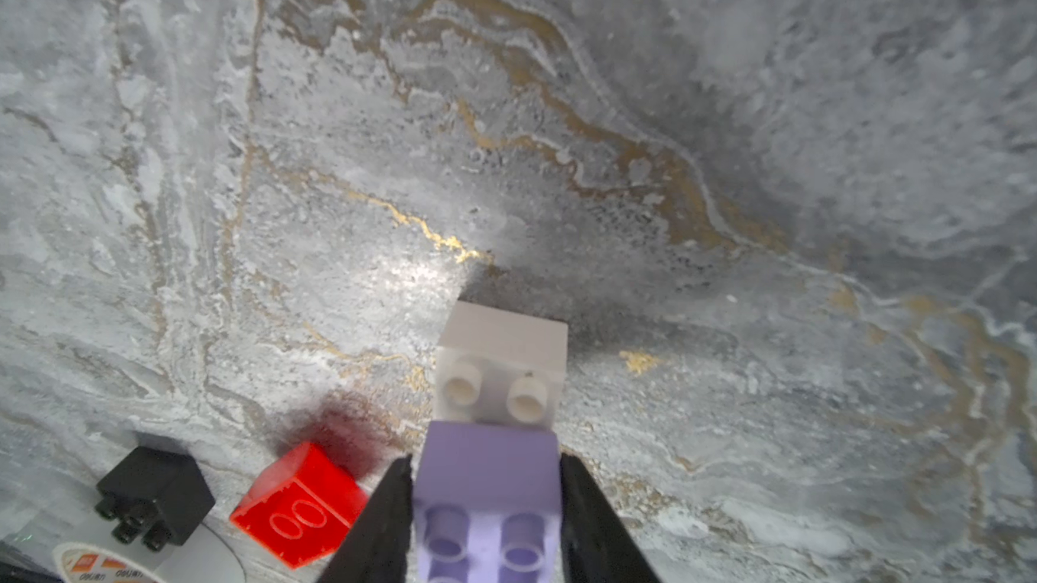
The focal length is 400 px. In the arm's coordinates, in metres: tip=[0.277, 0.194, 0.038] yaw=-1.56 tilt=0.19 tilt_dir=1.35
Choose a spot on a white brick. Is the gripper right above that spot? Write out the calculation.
White brick: pixel (500, 358)
Spot straight below the gripper: (492, 481)
Offset right in the image: about -0.001 m
Offset up in the image: about 0.026 m
Image right, in the arm's axes = (cos(yaw), sin(yaw)) = (cos(-1.56), sin(-1.56)) = (0.011, -1.000)
Image up, in the arm's axes = (-sin(yaw), cos(yaw)) = (1.000, 0.011)
Move = offset right * image right + offset up * image up = -0.001 * (0.011, -1.000) + 0.026 * (1.000, 0.011) = (0.026, 0.001) m
New position = tip + move = (0.277, 0.194) + (0.026, 0.001) = (0.303, 0.195) m
Length of the move = sqrt(0.026^2 + 0.001^2) = 0.026 m
Lined up (within 0.02 m)? 0.026 >= 0.02, so no
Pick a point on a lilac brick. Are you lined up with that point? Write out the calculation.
Lilac brick: pixel (485, 511)
Spot straight below the gripper: (492, 481)
Offset right in the image: about 0.001 m
Offset up in the image: about 0.009 m (measured in the arm's xy plane; from this camera angle, the point appears below the landing spot)
Image right, in the arm's axes = (cos(yaw), sin(yaw)) = (cos(-1.56), sin(-1.56)) = (0.011, -1.000)
Image up, in the arm's axes = (-sin(yaw), cos(yaw)) = (1.000, 0.011)
Move = offset right * image right + offset up * image up = 0.001 * (0.011, -1.000) + 0.009 * (1.000, 0.011) = (0.009, -0.001) m
New position = tip + move = (0.277, 0.194) + (0.009, -0.001) = (0.286, 0.193) m
Length of the move = sqrt(0.009^2 + (-0.001)^2) = 0.009 m
Lined up (within 0.02 m)? 0.009 < 0.02, so yes
